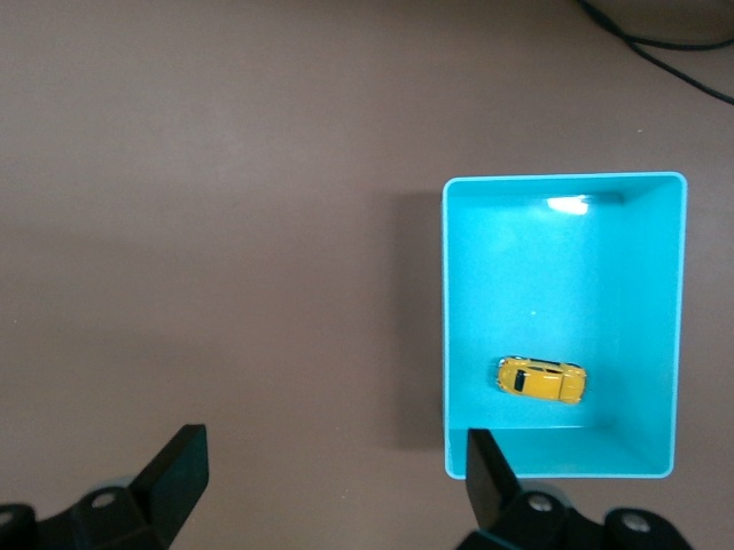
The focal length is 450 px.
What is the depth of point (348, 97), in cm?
53.2
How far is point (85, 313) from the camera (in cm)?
57.7
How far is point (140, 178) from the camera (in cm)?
55.4
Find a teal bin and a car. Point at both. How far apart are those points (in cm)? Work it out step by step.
Teal bin: pixel (654, 287), depth ~ 45.0 cm
Car: pixel (541, 379), depth ~ 52.2 cm
Offset in the image plane ~ 14.2 cm
Depth offset = 52.2 - 45.0 = 7.2 cm
Straight-line distance = sqrt(offset in the image plane**2 + depth offset**2) = sqrt(14.2**2 + 7.2**2) = 15.9 cm
